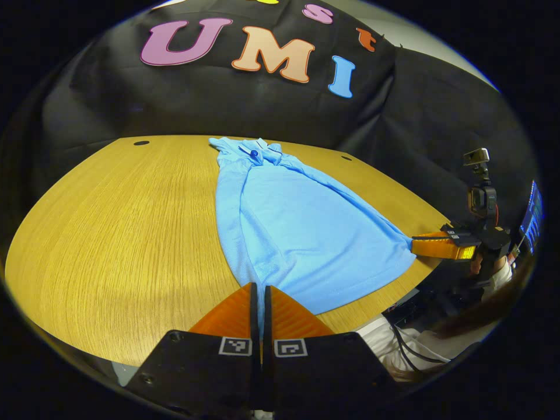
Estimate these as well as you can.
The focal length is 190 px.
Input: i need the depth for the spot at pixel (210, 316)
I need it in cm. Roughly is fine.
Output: 9
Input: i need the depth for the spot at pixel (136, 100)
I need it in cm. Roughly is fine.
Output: 42
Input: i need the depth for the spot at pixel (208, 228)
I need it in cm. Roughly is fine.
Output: 21
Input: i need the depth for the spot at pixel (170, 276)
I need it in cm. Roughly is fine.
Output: 14
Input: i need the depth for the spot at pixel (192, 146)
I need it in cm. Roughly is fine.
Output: 47
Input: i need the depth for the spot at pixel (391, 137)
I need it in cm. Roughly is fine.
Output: 87
